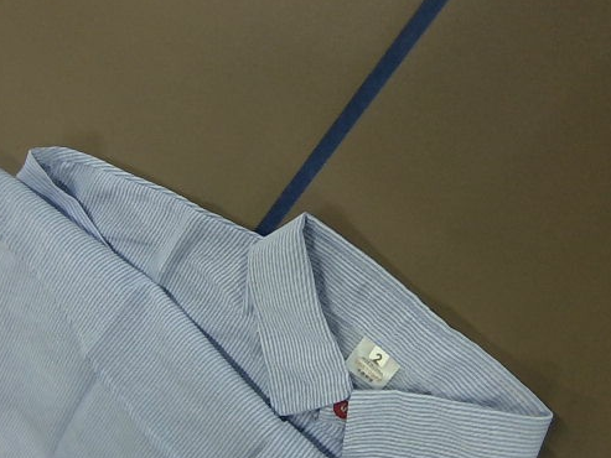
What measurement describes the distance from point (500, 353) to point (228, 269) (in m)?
0.159

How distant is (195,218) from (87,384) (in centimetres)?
15.9

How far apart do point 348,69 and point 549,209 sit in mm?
126

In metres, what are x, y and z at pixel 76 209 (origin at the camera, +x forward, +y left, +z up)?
(0.396, 0.156, 0.013)

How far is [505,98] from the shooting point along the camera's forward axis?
0.274 meters

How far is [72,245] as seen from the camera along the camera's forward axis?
0.398 metres

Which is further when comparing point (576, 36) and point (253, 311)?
point (253, 311)

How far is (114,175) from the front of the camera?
376 millimetres

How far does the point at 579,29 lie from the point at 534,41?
0.019 metres

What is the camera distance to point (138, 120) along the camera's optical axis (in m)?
0.366

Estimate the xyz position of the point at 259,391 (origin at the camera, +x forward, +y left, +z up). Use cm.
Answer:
(35.6, 2.8, -10.1)

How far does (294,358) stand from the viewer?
339mm

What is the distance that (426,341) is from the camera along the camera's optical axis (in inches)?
12.05

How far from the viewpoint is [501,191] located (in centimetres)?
28.1

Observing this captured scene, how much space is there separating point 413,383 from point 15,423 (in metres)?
0.317

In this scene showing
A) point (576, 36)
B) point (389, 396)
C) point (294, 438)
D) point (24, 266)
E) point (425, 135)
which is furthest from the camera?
point (24, 266)

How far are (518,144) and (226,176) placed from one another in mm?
166

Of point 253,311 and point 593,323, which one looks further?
point 253,311

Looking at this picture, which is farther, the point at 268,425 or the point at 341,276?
the point at 268,425

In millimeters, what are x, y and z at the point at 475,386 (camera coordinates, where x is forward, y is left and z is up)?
(293, -88, -82)

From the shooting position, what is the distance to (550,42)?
0.862 feet

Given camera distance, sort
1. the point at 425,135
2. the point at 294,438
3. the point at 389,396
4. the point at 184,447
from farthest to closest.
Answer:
the point at 184,447
the point at 294,438
the point at 389,396
the point at 425,135

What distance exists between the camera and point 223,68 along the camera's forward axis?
337 mm
